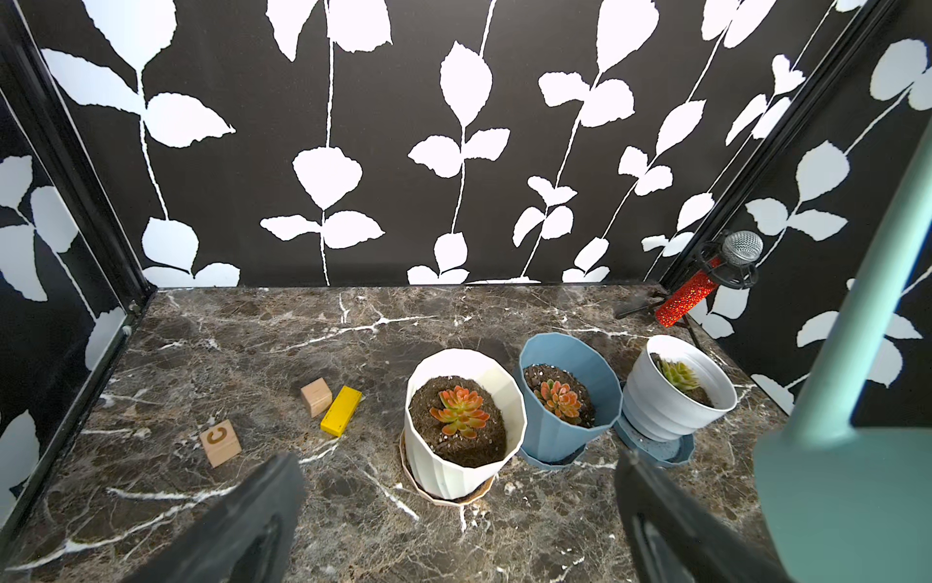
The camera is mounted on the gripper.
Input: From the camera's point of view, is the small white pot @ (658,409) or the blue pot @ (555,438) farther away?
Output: small white pot
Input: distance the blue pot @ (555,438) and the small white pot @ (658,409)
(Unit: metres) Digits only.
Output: 0.194
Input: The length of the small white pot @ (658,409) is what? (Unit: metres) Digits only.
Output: 0.157
